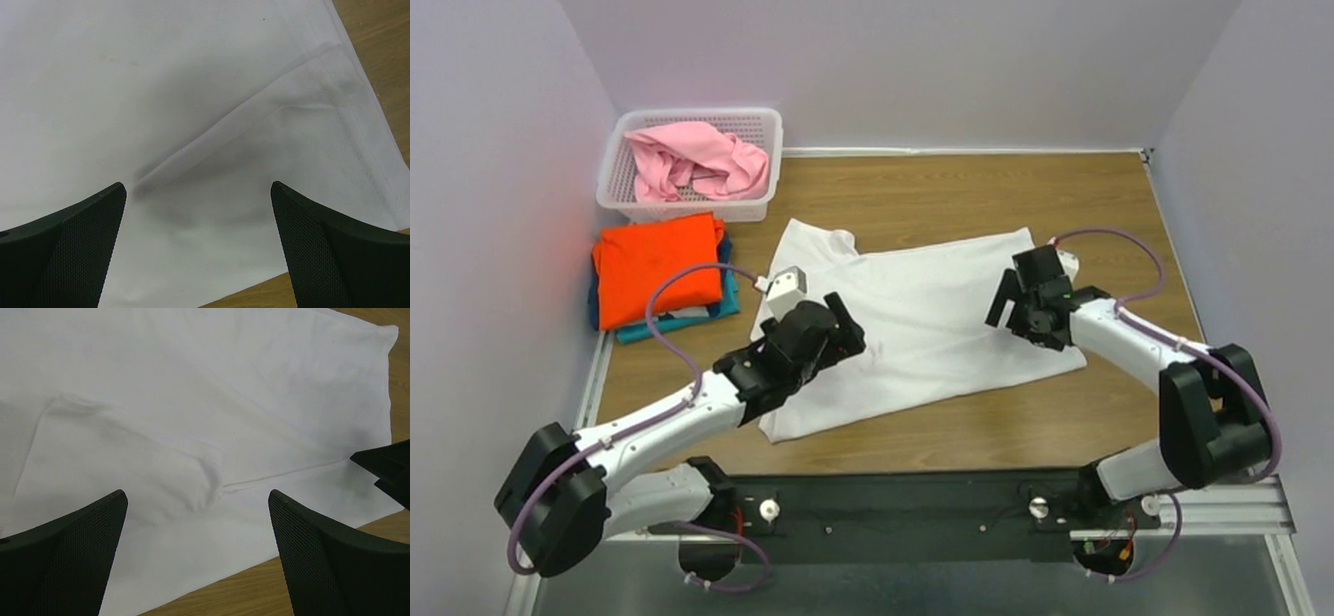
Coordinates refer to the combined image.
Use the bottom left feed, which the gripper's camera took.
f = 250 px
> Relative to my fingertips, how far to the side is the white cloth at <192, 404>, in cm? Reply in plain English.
0.8 centimeters to the left, more or less.
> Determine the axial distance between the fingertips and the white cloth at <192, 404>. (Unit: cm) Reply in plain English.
About 13.1 centimeters along the axis.
